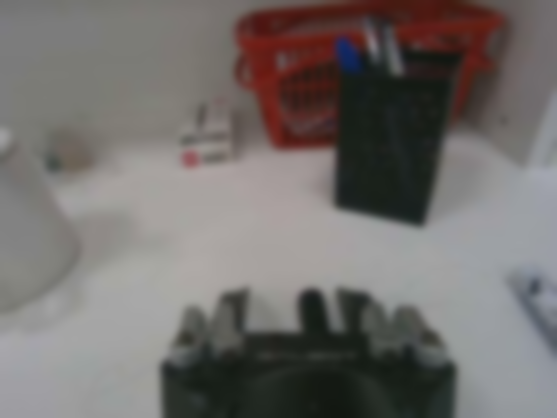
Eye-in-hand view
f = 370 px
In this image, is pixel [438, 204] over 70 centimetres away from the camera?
No.
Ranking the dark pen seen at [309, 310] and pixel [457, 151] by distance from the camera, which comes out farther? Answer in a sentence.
I'd go with pixel [457, 151].
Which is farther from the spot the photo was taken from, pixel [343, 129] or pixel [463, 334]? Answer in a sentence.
Pixel [343, 129] is the more distant one.
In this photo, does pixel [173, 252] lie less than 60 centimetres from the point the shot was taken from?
Yes.
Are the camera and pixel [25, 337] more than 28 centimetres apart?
No.
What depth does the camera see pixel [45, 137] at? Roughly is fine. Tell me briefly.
About 44 centimetres.
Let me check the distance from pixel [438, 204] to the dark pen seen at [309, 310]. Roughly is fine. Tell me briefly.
Around 16 centimetres.
